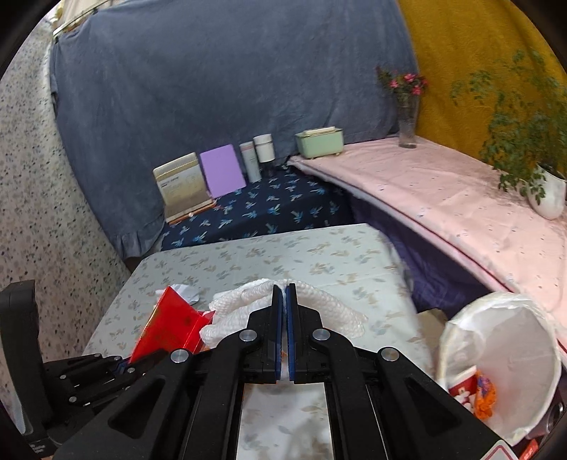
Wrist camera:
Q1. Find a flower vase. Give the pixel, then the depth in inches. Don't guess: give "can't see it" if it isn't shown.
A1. (408,116), 32.9 inches

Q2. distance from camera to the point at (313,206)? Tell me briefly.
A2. The camera sees the point at (313,206) at a depth of 31.2 inches.

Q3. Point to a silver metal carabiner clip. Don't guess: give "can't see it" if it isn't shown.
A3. can't see it

